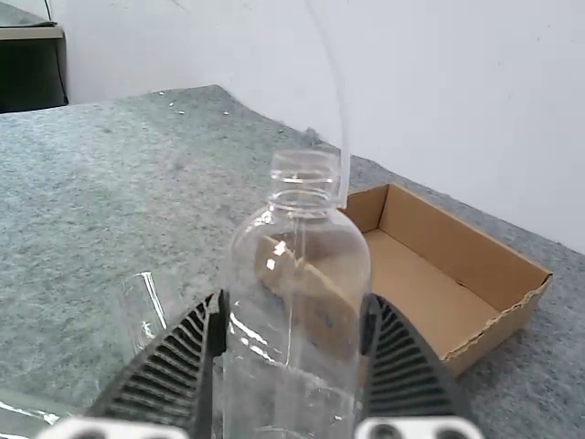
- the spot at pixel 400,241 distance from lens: 41.2cm
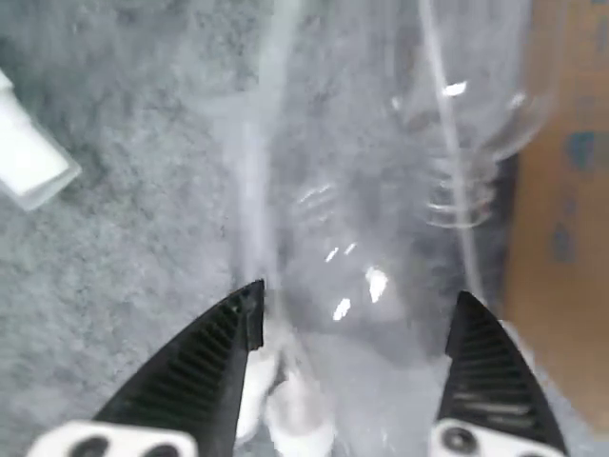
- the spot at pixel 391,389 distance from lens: 16.3cm
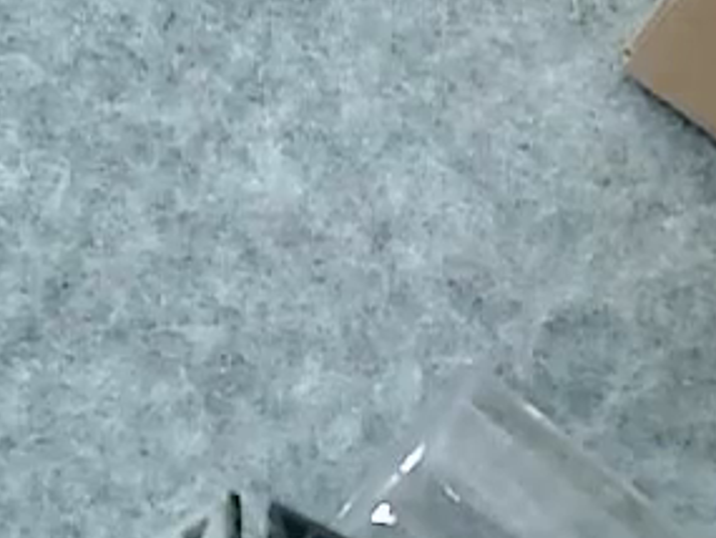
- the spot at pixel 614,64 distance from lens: 17.6cm
